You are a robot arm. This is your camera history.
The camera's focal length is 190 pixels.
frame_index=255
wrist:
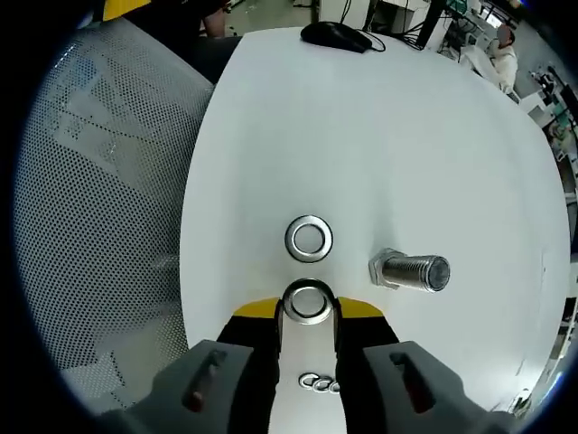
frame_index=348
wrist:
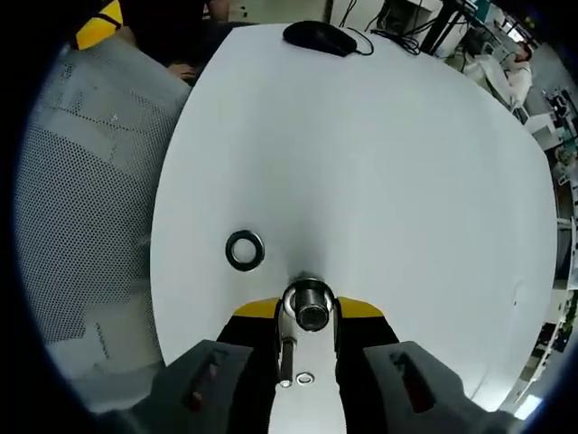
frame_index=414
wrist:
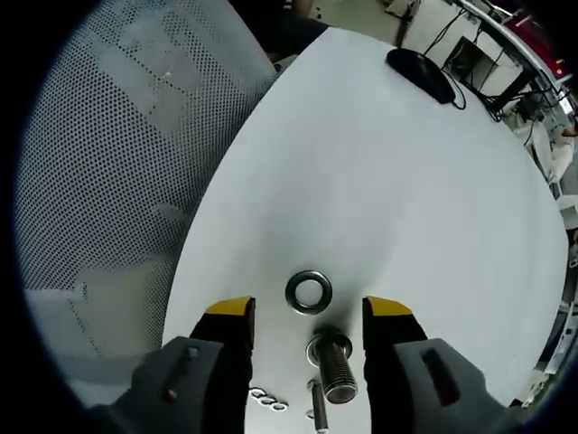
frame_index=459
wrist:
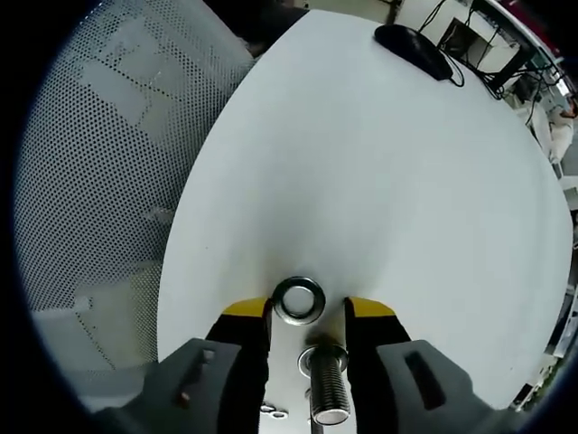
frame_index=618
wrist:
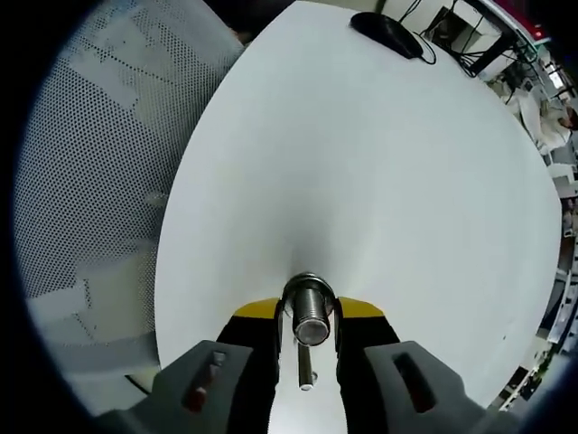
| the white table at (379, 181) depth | 16 cm |
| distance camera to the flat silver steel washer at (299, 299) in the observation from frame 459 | 13 cm |
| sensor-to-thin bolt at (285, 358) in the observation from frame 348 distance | 13 cm |
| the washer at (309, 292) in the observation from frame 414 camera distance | 14 cm |
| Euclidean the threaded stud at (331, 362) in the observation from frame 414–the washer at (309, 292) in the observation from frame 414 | 6 cm |
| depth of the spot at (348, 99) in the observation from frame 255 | 18 cm |
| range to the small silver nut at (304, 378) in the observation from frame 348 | 15 cm |
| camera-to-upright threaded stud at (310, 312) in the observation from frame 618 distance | 9 cm |
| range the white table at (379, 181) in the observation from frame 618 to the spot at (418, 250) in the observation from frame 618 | 8 cm |
